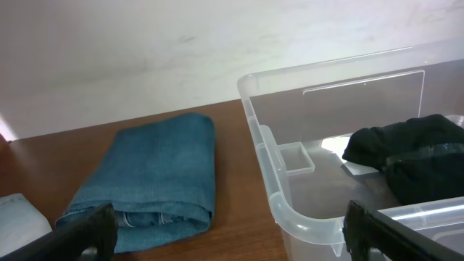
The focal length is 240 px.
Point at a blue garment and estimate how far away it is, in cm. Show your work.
Location: (152, 177)
Opposite edges: (68, 206), (214, 169)
Size in the image = sqrt((214 - 68)**2 + (206 - 169)**2) = 151 px
True size ~ 19.3 cm
Distance = focal length * true size / size in the image = 240 * 19.3 / 151 = 30.7 cm
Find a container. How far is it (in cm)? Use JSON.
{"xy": [312, 102], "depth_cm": 37.4}
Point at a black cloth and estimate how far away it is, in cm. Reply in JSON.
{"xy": [413, 148], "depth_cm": 29.0}
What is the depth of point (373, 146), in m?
0.309
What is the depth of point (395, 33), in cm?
57.9
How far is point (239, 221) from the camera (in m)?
0.295
